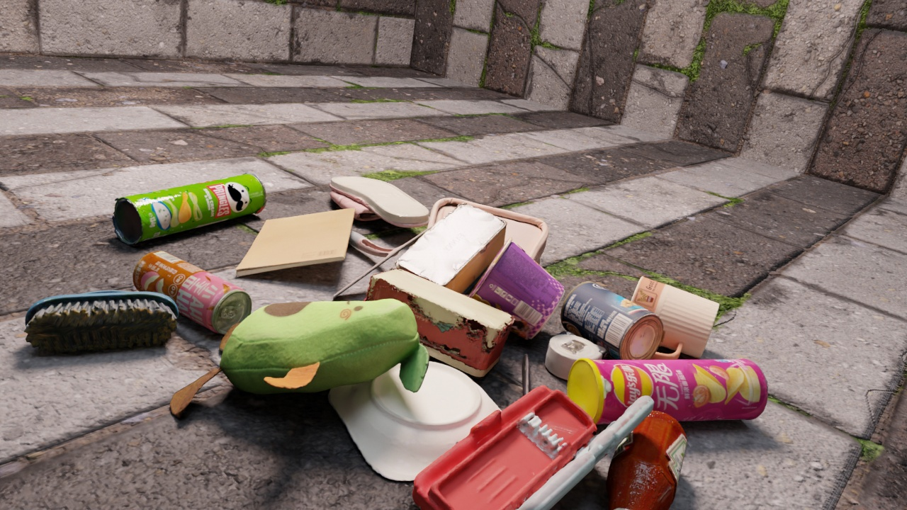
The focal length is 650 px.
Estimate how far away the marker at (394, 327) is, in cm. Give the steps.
Edge pixels: (354, 318), (415, 318)
Real size across the view ≈ 7.5 cm
Size in pixels = 415 - 354 = 61 px
Depth = focal length * real size / size in pixels = 650 * 7.5 / 61 = 79.9 cm
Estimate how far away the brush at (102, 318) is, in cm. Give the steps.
Edge pixels: (26, 326), (178, 314)
Real size across the view ≈ 16.3 cm
Size in pixels = sqrt((178 - 26)^2 + (326 - 314)^2) = 152 px
Depth = focal length * real size / size in pixels = 650 * 16.3 / 152 = 69.7 cm
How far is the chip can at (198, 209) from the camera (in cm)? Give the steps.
Edge pixels: (113, 224), (264, 187)
Real size across the view ≈ 24.1 cm
Size in pixels = sqrt((264 - 113)^2 + (224 - 187)^2) = 155 px
Depth = focal length * real size / size in pixels = 650 * 24.1 / 155 = 101.1 cm
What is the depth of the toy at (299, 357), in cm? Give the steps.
Edge pixels: (175, 392), (427, 366)
Real size across the view ≈ 25.1 cm
Size in pixels = sqrt((427 - 175)^2 + (392 - 366)^2) = 253 px
Depth = focal length * real size / size in pixels = 650 * 25.1 / 253 = 64.5 cm
